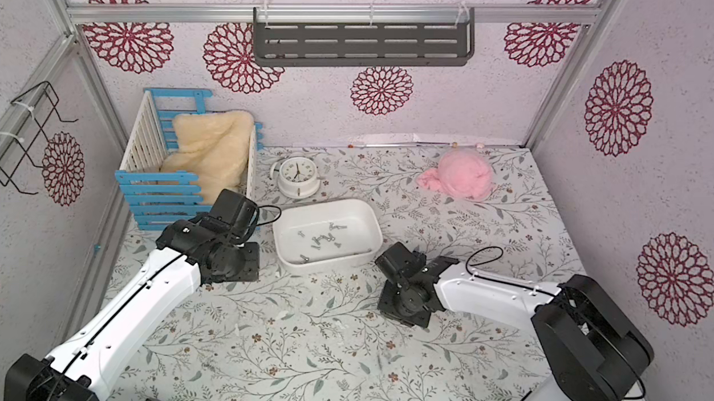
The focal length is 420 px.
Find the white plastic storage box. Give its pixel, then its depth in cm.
(309, 237), 104.2 cm
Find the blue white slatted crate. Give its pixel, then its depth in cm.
(152, 193), 109.8 cm
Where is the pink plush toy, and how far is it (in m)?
(463, 172), 1.073 m
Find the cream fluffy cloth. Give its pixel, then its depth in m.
(215, 146), 1.111 m
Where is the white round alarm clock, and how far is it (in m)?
(295, 176), 1.116 m
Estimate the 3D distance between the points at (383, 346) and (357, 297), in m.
0.118
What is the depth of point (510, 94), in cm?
115.2
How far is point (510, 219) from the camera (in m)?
1.085
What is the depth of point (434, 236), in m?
1.053
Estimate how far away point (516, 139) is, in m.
1.279
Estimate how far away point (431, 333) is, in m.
0.895
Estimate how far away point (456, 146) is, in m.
1.275
